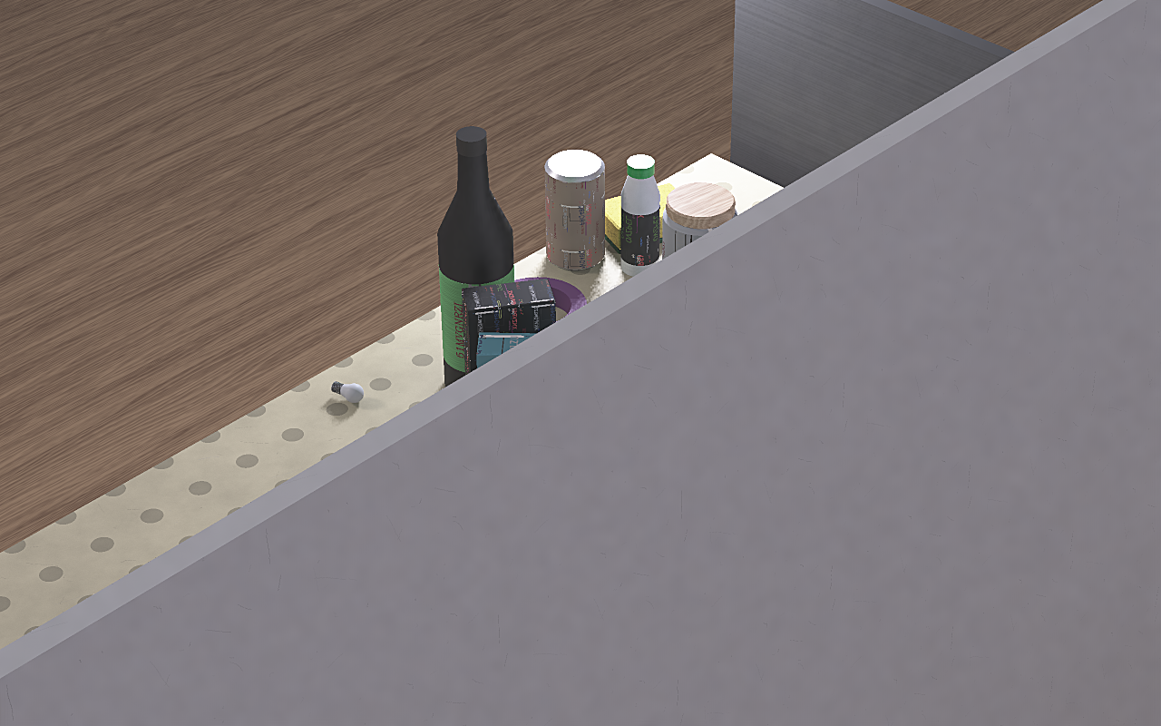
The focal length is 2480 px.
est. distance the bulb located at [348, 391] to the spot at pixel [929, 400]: 0.72m
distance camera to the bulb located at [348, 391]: 2.55m
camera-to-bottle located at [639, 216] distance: 2.71m
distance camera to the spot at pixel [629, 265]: 2.75m
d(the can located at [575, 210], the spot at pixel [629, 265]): 0.09m
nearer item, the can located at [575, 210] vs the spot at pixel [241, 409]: the can located at [575, 210]
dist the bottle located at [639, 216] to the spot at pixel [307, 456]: 0.47m
